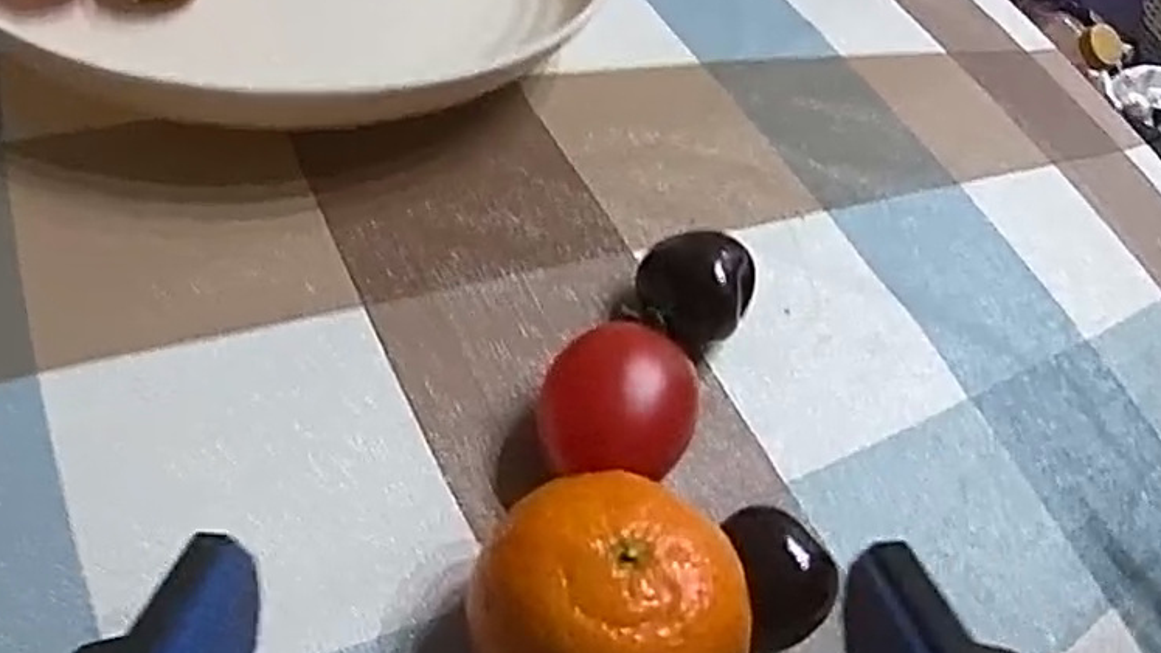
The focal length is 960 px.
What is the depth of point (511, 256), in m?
0.234
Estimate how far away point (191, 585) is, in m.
0.094
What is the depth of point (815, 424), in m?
0.227
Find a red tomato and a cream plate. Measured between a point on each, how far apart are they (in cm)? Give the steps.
Red tomato: at (621, 388), depth: about 18.2 cm
Cream plate: at (337, 10), depth: about 27.5 cm
Offset across the image: about 13.0 cm
Depth offset = 27.5 - 18.2 = 9.3 cm
Total distance = sqrt(offset across the image^2 + depth offset^2) = sqrt(13.0^2 + 9.3^2) = 16.0 cm
